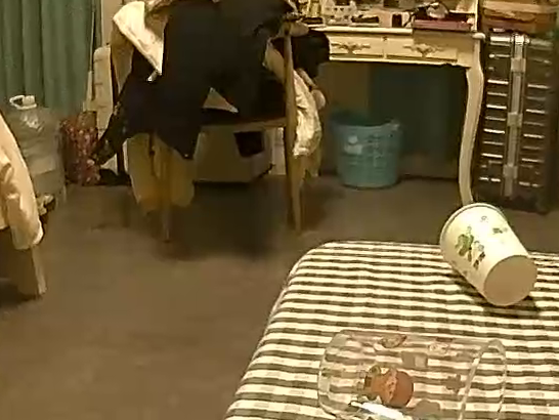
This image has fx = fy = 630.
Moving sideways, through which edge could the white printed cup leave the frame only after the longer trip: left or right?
Left.

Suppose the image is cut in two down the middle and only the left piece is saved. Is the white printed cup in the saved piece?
No.

